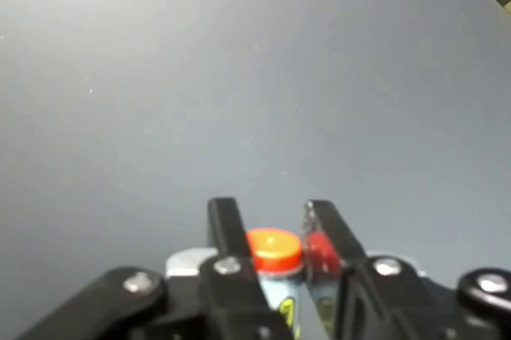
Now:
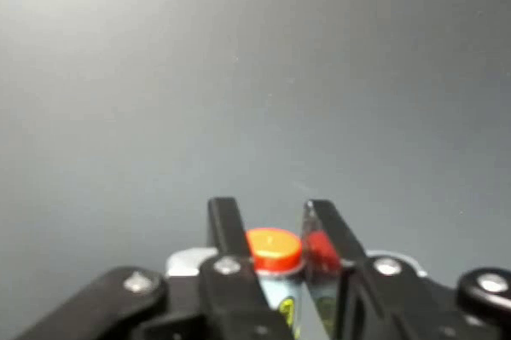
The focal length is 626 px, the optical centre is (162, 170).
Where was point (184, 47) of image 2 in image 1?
[201, 141]
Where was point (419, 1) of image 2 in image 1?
[416, 53]
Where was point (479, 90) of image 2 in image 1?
[485, 131]
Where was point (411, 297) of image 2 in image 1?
on the gripper
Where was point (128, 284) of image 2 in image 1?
on the gripper
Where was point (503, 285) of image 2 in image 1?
on the gripper
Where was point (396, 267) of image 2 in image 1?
on the gripper
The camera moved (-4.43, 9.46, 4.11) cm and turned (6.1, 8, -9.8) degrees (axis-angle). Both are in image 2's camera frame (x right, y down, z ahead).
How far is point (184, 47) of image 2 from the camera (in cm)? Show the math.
In image 1: (201, 141)
Lens distortion: small
With the camera's turn undone = (201, 141) rotated by (-6.1, -8, 9.8) degrees = (112, 207)
Disparity in y = 207 - 47 = 160 px
Pixels from centre = 207 - 170 = 37 px
Depth = (focal length * move down - pixels from centre * move ahead) / disparity = (626 * 9.46 - 37 * 4.11) / 160 = (5921.96 - 152.07) / 160 = 5769.89 / 160 = 36.1 cm
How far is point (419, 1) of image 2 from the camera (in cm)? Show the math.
In image 1: (416, 53)
Lens distortion: small
With the camera's turn undone = (416, 53) rotated by (-6.1, -8, 9.8) degrees = (327, 159)
Disparity in y = 159 - 1 = 158 px
Pixels from centre = 159 - 170 = -11 px
Depth = (focal length * move down - pixels from centre * move ahead) / disparity = (626 * 9.46 - (-11) * 4.11) / 158 = (5921.96 - (-45.21)) / 158 = 5967.17 / 158 = 37.8 cm
